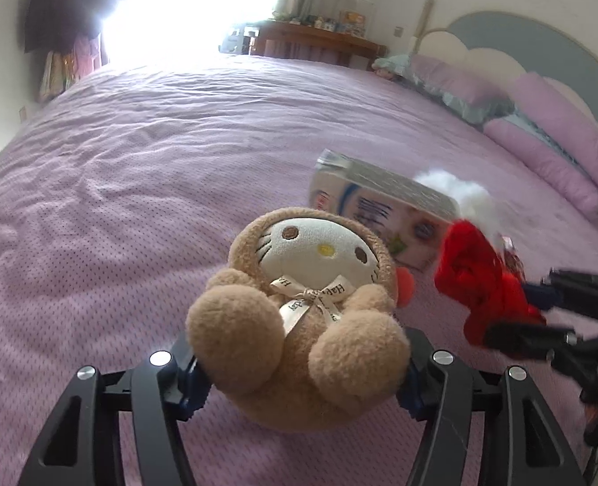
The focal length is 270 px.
Depth reading at the tan plush toy at pixel [300, 317]? Use a full sentence.
From the viewpoint of this photo, the tan plush toy at pixel [300, 317] is 9.1 cm away.
Measure the straight-line distance from the spot at pixel [198, 430] to the spot at pixel [388, 188]. Use a full sentence.
Taking depth into account, the spot at pixel [198, 430] and the spot at pixel [388, 188] are 17.8 cm apart.
If I'm looking through this camera, how far away is the spot at pixel [296, 232]? Use a full sentence.
Measured from the camera, the spot at pixel [296, 232] is 12.5 cm away.
